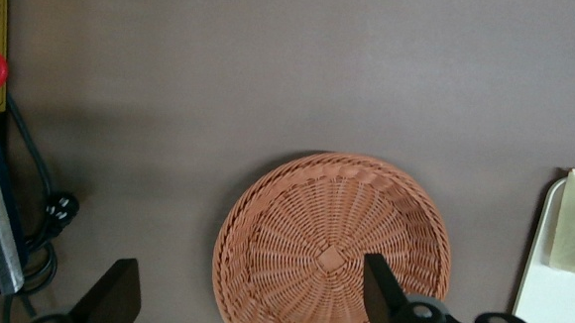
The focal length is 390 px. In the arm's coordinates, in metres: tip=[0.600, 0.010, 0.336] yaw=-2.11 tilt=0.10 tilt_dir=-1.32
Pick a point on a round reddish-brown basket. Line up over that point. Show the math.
Round reddish-brown basket: at (296, 236)
Going straight down, the gripper lands at: (276, 146)
Gap right in the image ≈ 0.025 m
Gap up in the image ≈ -0.119 m
Image right, in the arm's axes = (cos(yaw), sin(yaw)) = (cos(-2.11), sin(-2.11)) = (-0.513, -0.858)
Image up, in the arm's axes = (-sin(yaw), cos(yaw)) = (0.858, -0.513)
Move = gap right × image right + gap up × image up = 0.025 × (-0.513, -0.858) + (-0.119) × (0.858, -0.513) = (-0.115, 0.040) m
New position = tip + move = (0.600, 0.010) + (-0.115, 0.040) = (0.485, 0.050) m
Distance to move = √((-0.115)² + 0.040²) = 0.122 m
Lined up already (within 0.02 m)? 0.122 ≥ 0.02, so no
